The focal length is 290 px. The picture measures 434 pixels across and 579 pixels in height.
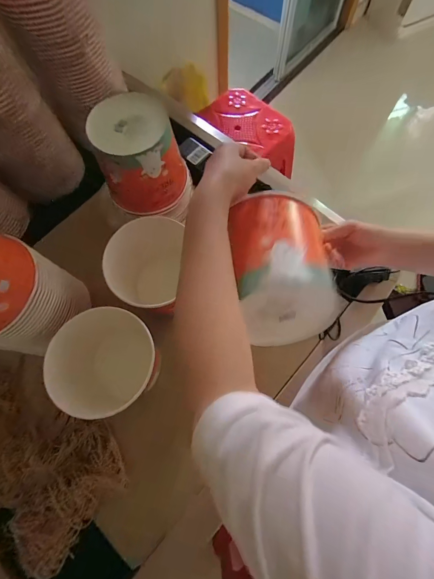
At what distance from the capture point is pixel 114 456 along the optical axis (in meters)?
0.504

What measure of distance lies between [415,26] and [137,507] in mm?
2887

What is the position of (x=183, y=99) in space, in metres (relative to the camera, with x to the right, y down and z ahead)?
(-0.128, -0.718, 1.096)

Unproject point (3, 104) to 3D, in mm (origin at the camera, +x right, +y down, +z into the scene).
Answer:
(-371, -322, 504)

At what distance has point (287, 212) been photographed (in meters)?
0.339

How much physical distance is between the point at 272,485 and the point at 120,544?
474 millimetres

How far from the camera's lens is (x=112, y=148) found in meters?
0.447

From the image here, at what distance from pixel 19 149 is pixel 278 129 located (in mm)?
742

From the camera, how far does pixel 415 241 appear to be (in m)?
0.408

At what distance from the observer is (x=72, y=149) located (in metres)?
0.644

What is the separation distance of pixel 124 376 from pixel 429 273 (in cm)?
48.7

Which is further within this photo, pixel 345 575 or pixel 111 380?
pixel 111 380

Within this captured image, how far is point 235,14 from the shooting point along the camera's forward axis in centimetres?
206.3

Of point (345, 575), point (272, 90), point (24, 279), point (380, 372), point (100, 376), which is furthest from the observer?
point (272, 90)

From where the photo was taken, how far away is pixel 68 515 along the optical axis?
0.464m

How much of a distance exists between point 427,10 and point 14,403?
9.400 ft

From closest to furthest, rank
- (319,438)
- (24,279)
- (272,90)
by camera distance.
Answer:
(319,438)
(24,279)
(272,90)

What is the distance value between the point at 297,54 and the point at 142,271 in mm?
2234

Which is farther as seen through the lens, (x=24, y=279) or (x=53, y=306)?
(x=53, y=306)

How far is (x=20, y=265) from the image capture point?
396 mm

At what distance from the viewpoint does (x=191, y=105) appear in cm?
112.6

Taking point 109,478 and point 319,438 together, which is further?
point 109,478

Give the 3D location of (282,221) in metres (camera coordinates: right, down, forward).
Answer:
(0.075, -0.078, 0.332)
